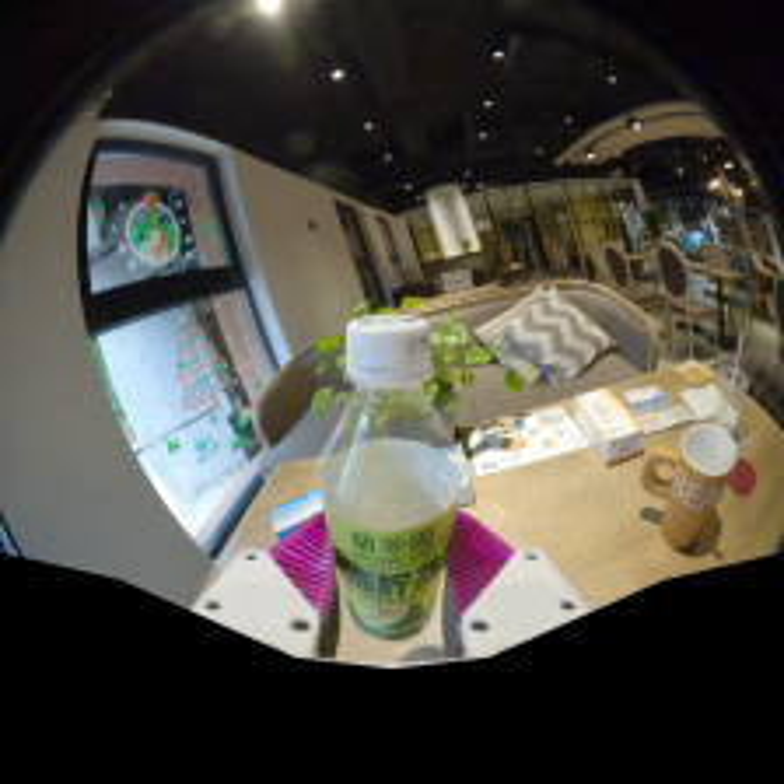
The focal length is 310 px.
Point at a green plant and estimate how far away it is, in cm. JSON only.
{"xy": [453, 348], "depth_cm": 53.1}
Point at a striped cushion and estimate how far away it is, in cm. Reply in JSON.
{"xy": [561, 341], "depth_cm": 112.2}
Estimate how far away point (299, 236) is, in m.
2.217
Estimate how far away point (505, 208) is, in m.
5.119
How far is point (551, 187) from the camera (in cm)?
458.8
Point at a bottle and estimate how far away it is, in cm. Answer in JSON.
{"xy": [390, 484], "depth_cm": 9.1}
